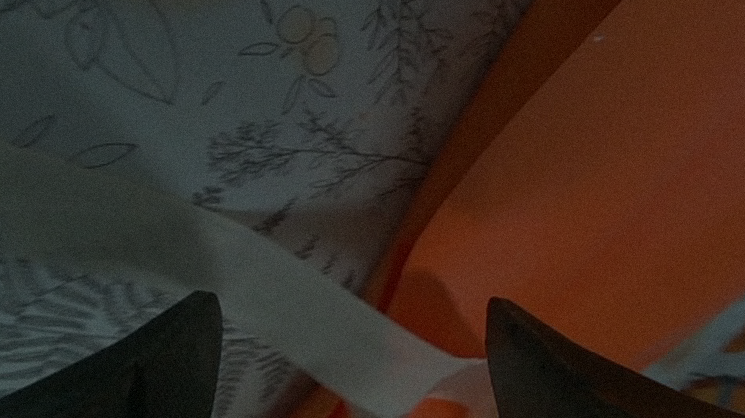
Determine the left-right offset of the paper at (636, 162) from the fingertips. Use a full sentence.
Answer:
Lining my fingers up with the paper at (636, 162) takes a sideways move of 7.9 cm right.
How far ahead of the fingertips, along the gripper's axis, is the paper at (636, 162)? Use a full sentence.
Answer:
Depth-wise, along the approach, the paper at (636, 162) lies in front of the fingers by 4.2 cm.
